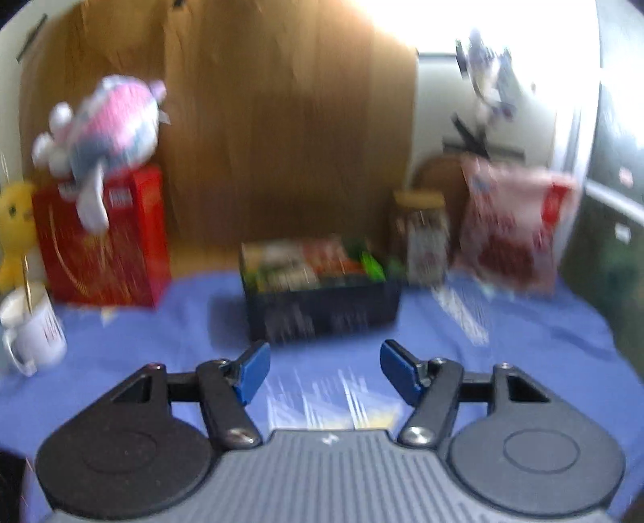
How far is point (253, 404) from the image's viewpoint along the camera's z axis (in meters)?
0.271

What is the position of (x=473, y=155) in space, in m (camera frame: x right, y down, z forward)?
(0.280, -0.233, 0.496)

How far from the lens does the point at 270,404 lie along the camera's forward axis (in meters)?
0.274

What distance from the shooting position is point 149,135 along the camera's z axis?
0.315 meters

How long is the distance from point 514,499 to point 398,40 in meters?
0.539

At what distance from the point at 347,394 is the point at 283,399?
65mm

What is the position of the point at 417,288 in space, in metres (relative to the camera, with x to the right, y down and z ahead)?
(0.147, 0.021, 0.485)

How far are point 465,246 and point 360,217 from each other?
212 millimetres

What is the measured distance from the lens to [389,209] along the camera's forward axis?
52.2 centimetres

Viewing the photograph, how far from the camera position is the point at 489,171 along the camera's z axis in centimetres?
45.6

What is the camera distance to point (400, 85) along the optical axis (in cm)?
40.4

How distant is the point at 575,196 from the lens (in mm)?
384

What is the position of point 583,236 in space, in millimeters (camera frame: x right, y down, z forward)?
(573, -88, 486)

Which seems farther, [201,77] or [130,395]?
[201,77]

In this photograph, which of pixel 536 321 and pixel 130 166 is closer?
pixel 130 166

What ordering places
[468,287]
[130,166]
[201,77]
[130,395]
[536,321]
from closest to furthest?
[130,395], [130,166], [201,77], [536,321], [468,287]

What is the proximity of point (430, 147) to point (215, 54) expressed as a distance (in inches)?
15.54

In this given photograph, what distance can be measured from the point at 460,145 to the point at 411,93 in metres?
0.143

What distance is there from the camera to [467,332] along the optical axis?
1.241 ft

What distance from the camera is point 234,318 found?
1.263 feet

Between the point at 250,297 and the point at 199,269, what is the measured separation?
0.760 feet

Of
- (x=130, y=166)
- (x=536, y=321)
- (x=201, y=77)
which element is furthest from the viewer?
(x=536, y=321)

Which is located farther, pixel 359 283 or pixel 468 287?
pixel 468 287
